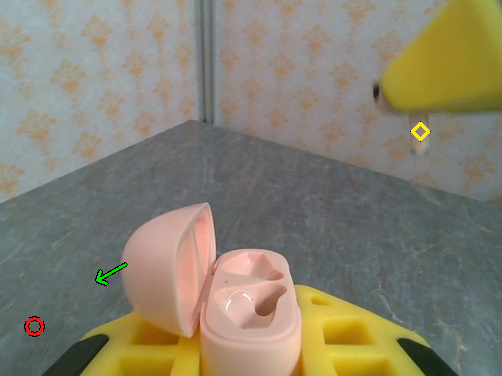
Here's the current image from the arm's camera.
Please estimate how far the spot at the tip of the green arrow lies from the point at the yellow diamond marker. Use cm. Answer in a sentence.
I'd say 36.7 cm.

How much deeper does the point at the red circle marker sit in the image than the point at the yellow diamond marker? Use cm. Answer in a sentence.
It's 19.6 cm farther away.

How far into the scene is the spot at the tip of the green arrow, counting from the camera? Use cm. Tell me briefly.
Estimated at 36.0 cm.

